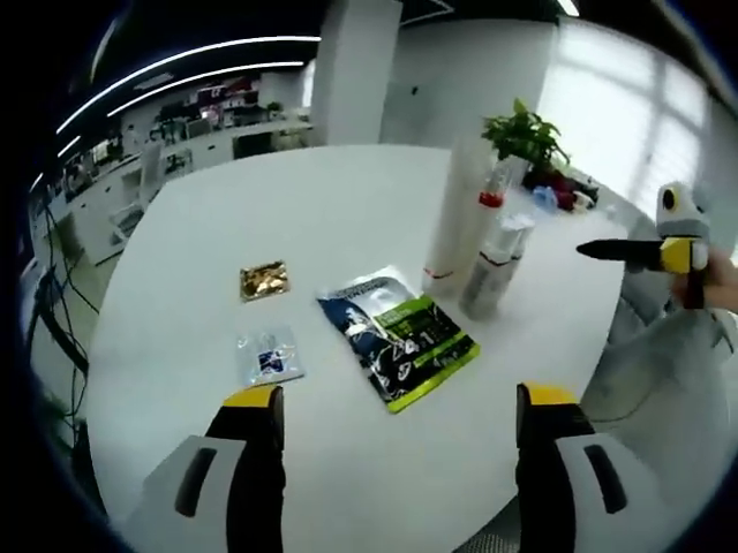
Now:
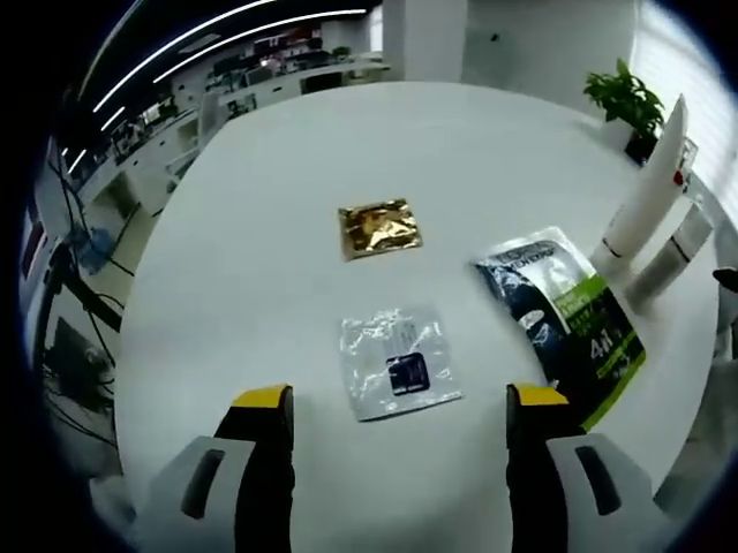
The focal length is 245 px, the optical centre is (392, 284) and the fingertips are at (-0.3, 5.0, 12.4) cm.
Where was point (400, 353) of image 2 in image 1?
[265, 351]
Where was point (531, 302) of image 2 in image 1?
[354, 319]
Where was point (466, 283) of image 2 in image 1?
[312, 311]
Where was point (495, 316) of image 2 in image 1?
[328, 329]
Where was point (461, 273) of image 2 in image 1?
[310, 305]
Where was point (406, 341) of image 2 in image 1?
[270, 345]
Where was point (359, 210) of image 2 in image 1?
[253, 270]
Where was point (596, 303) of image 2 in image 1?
[418, 315]
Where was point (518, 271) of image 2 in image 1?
[349, 300]
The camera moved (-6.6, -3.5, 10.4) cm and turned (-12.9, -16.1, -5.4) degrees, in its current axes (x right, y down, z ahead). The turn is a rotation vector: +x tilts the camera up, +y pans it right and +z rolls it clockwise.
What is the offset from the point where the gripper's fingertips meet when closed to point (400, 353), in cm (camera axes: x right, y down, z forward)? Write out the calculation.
Match in image 1: (265, 351)
Lens distortion: too large to triangulate
Estimated depth ~ 14.0 cm
Right of the camera = (x - centre x) * depth / focal length = (400 - 392) * 14.0 / 245 = 0.5 cm
Down from the camera = (y - centre y) * depth / focal length = (353 - 284) * 14.0 / 245 = 3.9 cm
Offset = (right, down, depth) - fingertips = (0.5, 3.9, 14.0) - (-0.3, 5.0, 12.4) = (0.8, -1.1, 1.6) cm
If I closed now, would that point be between the fingertips? no
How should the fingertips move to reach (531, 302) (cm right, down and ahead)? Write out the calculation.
Match in image 1: (354, 319)
Lens distortion: too large to triangulate
Estimated depth ~ 15.3 cm
Right of the camera ~ 9.8 cm
Down from the camera ~ 1.3 cm
Offset = (right, down, depth) - fingertips = (9.8, 1.3, 15.3) - (-0.3, 5.0, 12.4) = (10.1, -3.7, 2.9) cm
If I closed now, would that point be between the fingertips? no
